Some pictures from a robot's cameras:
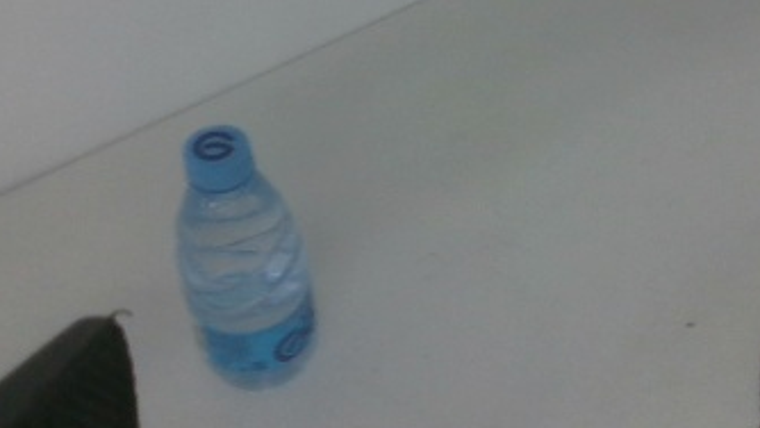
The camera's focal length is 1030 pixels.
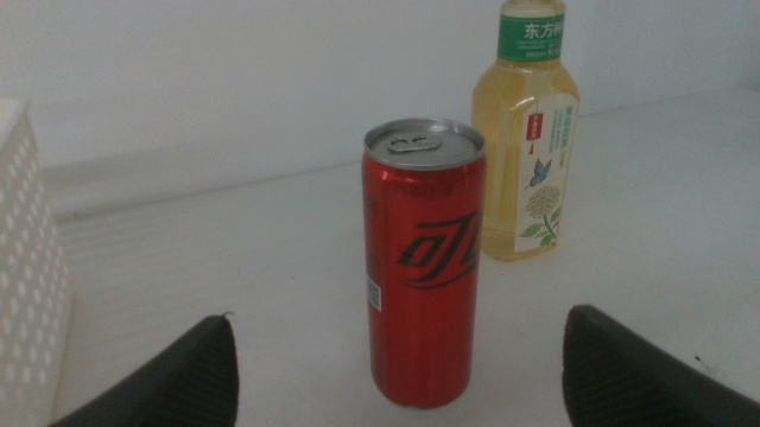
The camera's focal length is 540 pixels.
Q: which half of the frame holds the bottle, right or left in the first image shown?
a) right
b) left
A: b
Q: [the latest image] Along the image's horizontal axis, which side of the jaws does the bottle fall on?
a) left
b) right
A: b
